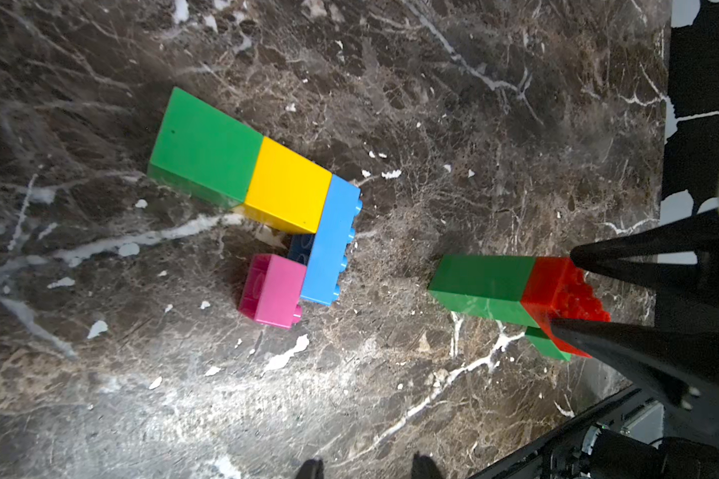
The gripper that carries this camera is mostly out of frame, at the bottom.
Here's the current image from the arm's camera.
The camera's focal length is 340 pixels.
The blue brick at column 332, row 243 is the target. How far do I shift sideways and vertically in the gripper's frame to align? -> left by 16 millimeters, up by 23 millimeters
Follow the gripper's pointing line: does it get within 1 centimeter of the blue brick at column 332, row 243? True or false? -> false
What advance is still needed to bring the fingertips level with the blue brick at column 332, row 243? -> 108 millimeters
